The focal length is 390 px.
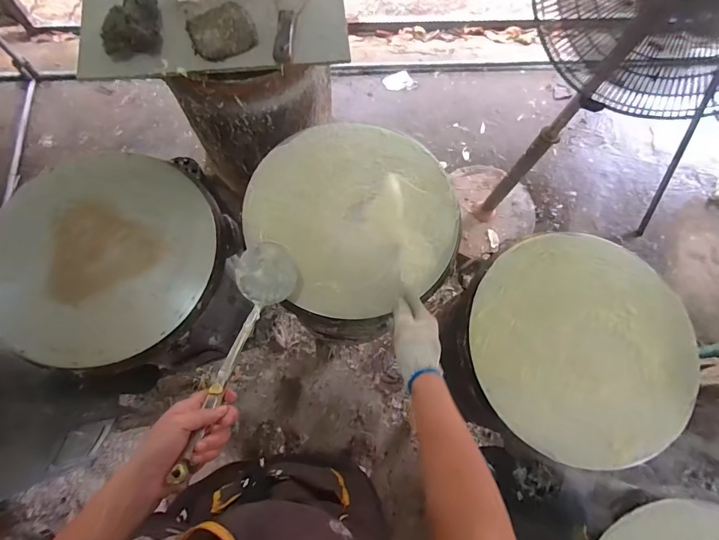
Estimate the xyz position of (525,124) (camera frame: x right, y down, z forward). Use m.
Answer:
(0.775, -0.680, 1.804)

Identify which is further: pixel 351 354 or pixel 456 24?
pixel 456 24

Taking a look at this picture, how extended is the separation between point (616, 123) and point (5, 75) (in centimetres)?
279.7

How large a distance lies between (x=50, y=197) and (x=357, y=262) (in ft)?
1.843

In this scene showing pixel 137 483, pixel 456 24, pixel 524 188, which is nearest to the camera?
pixel 137 483

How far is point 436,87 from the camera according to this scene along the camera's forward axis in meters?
1.834

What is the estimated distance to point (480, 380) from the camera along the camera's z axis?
2.091 feet

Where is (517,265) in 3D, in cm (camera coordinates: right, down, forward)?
(28.1, -0.7, 68.8)

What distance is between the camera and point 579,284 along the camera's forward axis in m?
0.681

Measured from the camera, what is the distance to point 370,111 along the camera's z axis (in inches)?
69.26

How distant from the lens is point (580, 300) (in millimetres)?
678

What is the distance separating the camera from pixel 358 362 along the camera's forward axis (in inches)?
56.66

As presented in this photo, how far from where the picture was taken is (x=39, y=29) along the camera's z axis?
2051 mm

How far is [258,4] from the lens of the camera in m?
0.736

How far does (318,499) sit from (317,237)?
407mm

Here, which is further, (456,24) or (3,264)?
(456,24)

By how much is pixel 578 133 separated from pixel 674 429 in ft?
5.065

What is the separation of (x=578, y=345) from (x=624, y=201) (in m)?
1.377

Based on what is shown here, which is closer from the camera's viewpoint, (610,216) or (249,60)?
(249,60)

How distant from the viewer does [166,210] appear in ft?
2.407

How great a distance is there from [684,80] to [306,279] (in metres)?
0.856

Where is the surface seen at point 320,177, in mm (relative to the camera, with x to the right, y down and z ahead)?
(-73, -172, 718)

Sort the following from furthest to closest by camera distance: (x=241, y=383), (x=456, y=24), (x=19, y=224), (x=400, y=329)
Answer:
(x=456, y=24) > (x=241, y=383) > (x=19, y=224) > (x=400, y=329)
